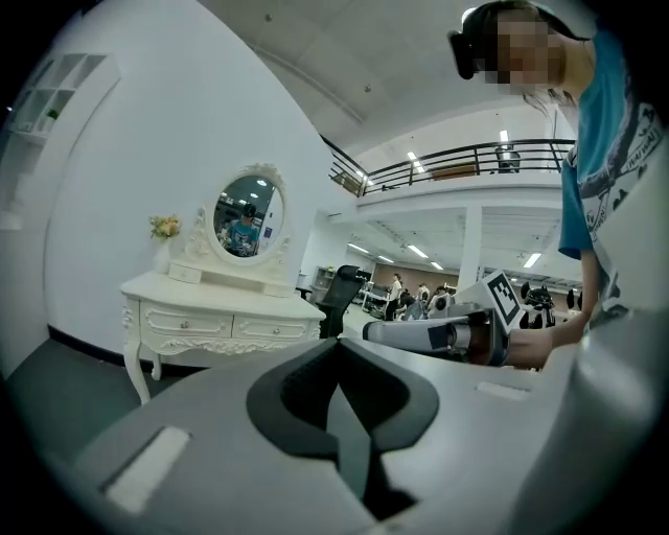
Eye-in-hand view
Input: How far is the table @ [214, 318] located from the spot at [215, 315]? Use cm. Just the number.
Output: 1.6
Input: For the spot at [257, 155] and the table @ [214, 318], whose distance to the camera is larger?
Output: spot at [257, 155]
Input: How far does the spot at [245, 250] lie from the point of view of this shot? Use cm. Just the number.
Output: 95.8
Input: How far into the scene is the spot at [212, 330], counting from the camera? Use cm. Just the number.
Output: 54.1
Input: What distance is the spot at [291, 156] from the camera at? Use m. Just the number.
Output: 1.009
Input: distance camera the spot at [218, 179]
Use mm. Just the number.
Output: 754
